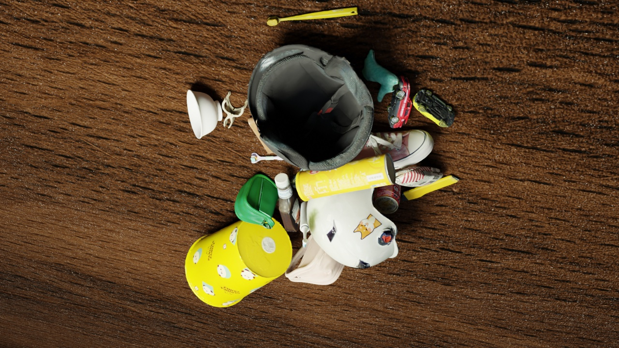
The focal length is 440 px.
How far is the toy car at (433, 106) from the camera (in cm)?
96.7
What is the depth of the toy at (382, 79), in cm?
93.8
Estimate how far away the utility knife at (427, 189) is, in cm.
112.9
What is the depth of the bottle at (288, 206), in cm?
120.7
